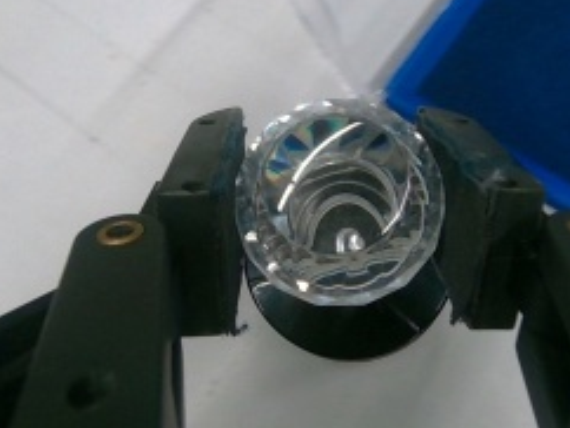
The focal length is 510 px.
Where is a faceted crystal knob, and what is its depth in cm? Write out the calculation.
Location: (340, 182)
Endpoints: (339, 102), (339, 304)
Apparent size = 304 - 102 = 202 px
Real size ~ 3.7 cm
Depth = focal length * real size / apparent size = 510 * 3.7 / 202 = 9.3 cm
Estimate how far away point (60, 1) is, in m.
0.189
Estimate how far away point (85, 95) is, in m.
0.175
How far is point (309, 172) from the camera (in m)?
0.095
